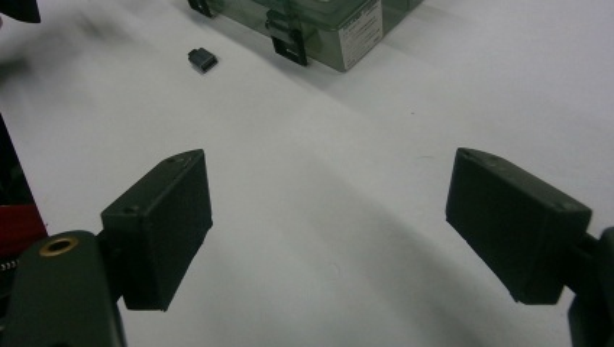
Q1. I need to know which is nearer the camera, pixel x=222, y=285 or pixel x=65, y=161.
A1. Pixel x=222, y=285.

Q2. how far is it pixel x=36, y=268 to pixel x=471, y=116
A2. 169 millimeters.

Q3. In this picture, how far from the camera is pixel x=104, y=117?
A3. 231 millimeters.

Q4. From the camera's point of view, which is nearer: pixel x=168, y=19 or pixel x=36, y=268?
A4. Pixel x=36, y=268.

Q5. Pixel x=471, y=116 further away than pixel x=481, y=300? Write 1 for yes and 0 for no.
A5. 1

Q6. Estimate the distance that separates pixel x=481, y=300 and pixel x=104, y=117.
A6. 258 millimeters.

